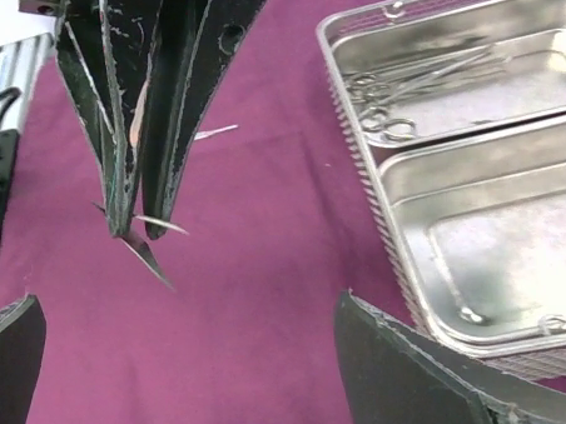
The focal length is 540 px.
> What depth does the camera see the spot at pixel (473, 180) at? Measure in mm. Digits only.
455
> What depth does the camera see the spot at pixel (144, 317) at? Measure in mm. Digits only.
413
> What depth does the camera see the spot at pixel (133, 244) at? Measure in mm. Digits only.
203
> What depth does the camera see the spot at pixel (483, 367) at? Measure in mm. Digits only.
99
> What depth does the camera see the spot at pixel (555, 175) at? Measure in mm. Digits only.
451
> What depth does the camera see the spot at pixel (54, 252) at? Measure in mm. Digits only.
467
